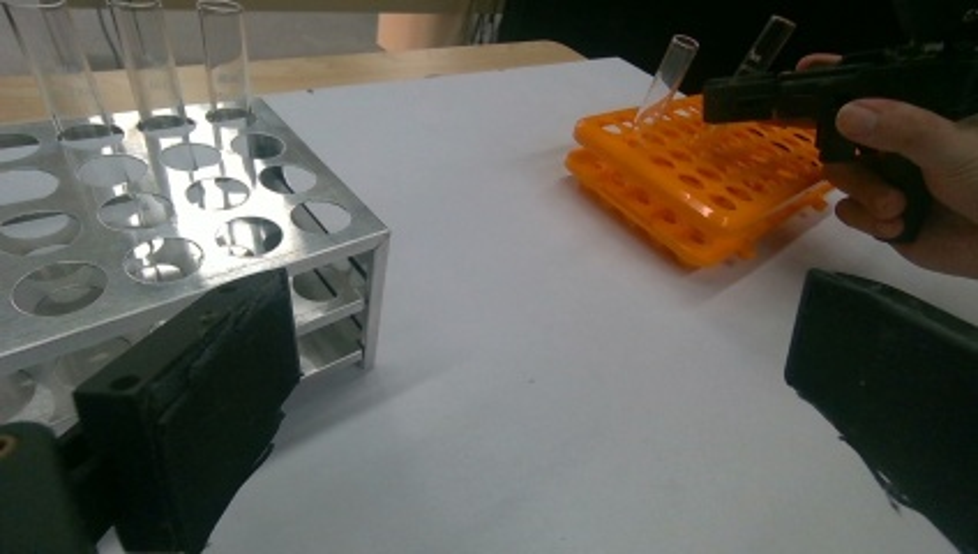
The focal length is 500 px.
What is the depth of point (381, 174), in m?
0.321
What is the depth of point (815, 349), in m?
0.086
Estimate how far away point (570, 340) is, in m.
0.252
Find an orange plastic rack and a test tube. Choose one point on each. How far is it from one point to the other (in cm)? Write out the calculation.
Orange plastic rack: pixel (697, 181), depth ~ 30.7 cm
Test tube: pixel (222, 63), depth ~ 18.2 cm
Difference across the image ~ 22.7 cm
Depth difference = 30.7 - 18.2 = 12.5 cm
Straight-line distance = sqrt(difference across the image**2 + depth difference**2) = sqrt(22.7**2 + 12.5**2) = 25.9 cm
